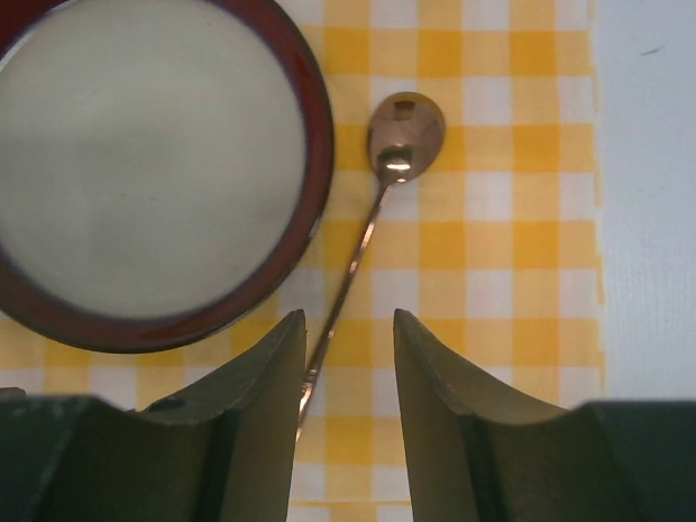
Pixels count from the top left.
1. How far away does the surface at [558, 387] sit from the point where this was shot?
The surface at [558, 387] sits about 0.228m away.
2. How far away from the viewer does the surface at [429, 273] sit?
I'd estimate 0.230m.
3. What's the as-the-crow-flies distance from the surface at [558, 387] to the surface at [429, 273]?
My estimate is 0.092m.
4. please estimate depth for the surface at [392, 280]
I'd estimate 0.230m.
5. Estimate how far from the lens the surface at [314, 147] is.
Its depth is about 0.219m.
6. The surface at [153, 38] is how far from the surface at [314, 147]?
I'd say 0.102m.
